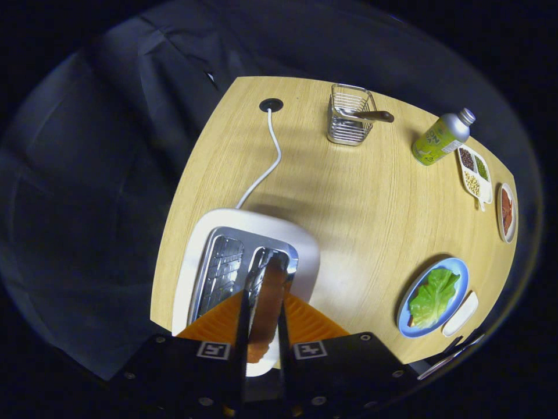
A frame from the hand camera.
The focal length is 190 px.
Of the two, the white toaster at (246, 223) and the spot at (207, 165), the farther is the spot at (207, 165).
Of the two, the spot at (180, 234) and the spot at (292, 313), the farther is the spot at (180, 234).
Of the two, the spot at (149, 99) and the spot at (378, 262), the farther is the spot at (149, 99).
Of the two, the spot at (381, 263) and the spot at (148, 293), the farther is the spot at (148, 293).
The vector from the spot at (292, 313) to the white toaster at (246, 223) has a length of 10.0 cm.
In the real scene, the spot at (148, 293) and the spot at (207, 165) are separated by 56.4 cm, point to point.
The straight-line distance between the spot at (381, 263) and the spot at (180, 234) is 40.7 cm.
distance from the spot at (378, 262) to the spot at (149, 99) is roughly 89.9 cm
